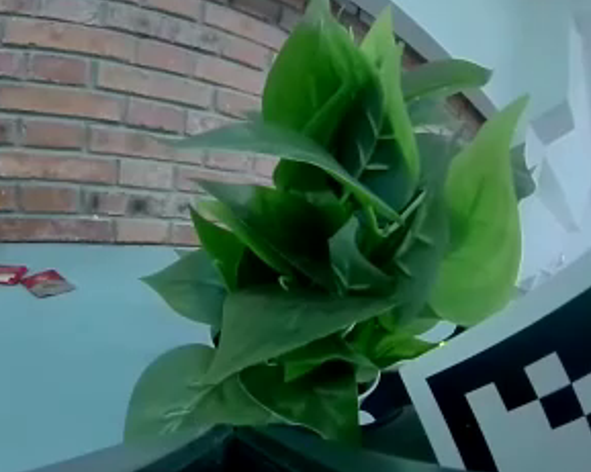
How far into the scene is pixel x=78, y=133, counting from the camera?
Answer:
Approx. 0.45 m.
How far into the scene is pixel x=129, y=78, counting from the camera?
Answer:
Approx. 0.48 m.
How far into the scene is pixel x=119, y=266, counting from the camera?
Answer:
Approx. 0.43 m.
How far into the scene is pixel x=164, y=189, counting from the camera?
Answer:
Approx. 0.58 m.
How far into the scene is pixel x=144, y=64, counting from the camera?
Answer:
Approx. 0.49 m.
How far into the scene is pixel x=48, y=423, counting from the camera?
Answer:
Approx. 0.14 m.
